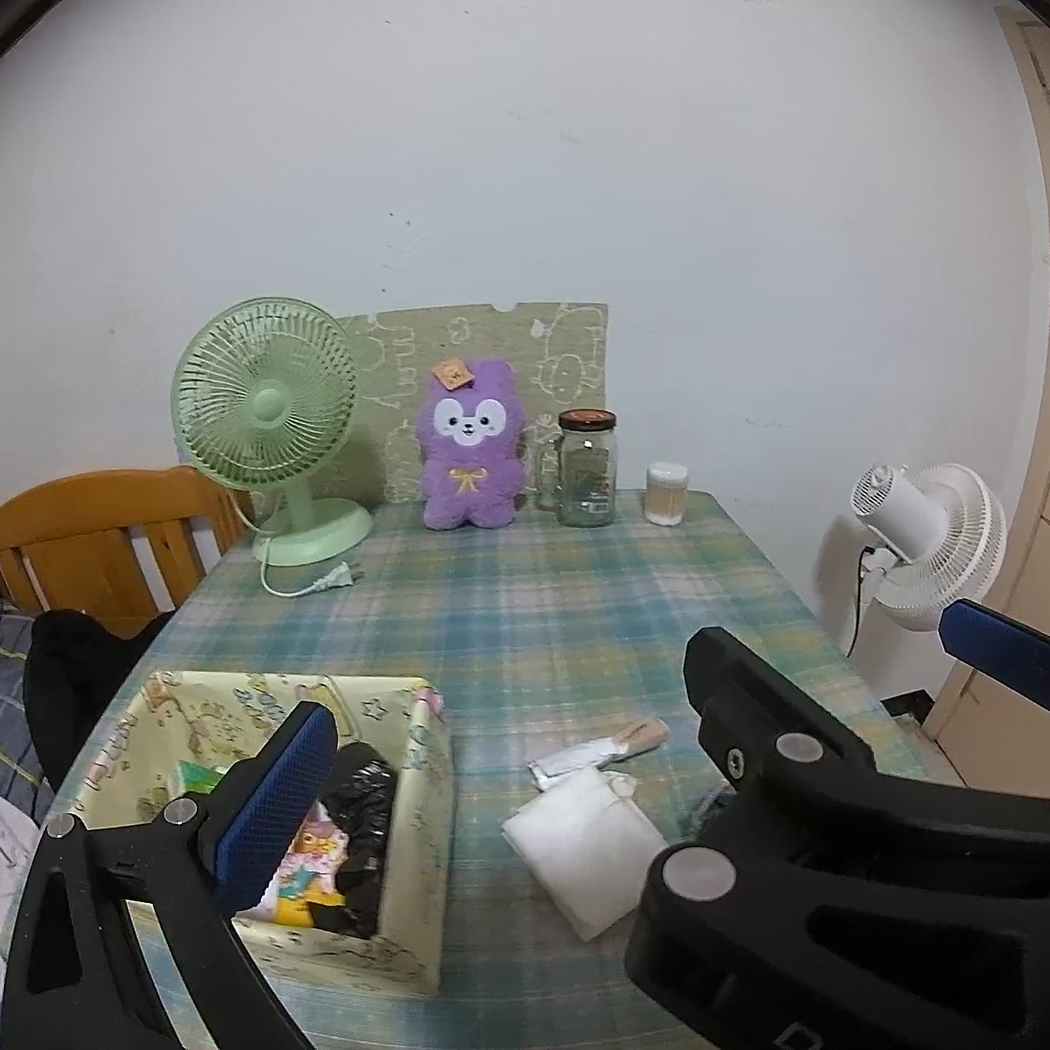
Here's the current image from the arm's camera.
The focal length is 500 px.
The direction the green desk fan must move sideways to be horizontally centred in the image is right.
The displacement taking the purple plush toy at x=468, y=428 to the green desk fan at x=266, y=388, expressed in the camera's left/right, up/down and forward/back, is 0.188 meters to the left, 0.009 meters up and 0.174 meters back.
